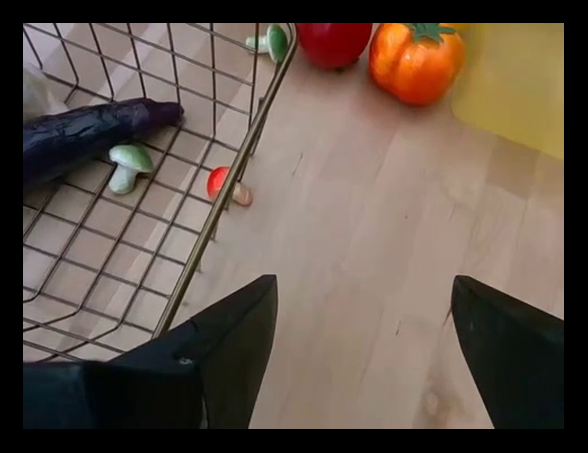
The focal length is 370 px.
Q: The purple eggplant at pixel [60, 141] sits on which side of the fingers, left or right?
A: Left.
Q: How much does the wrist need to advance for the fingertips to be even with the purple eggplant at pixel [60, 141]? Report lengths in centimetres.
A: ~14.8 cm.
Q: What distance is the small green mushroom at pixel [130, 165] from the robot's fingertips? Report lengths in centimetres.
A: ~22.7 cm.
